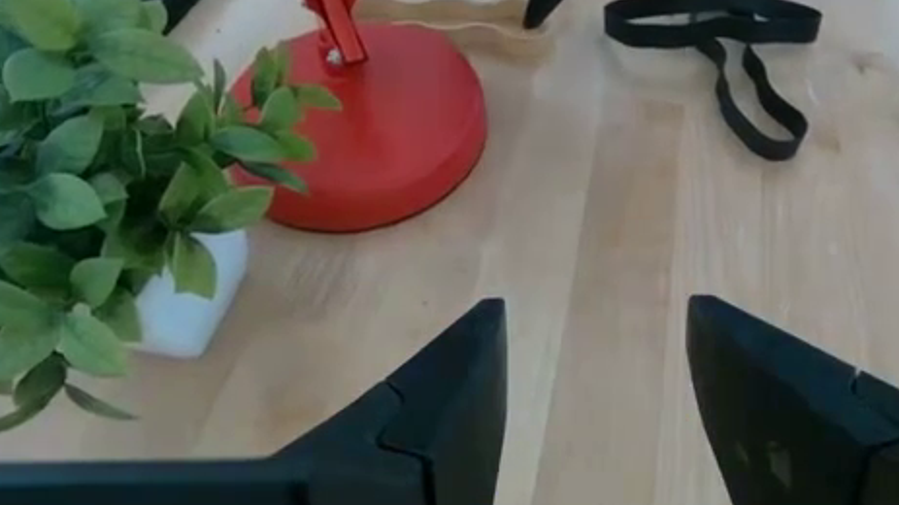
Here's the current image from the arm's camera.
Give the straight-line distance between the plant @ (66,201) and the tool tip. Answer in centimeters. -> 15.0
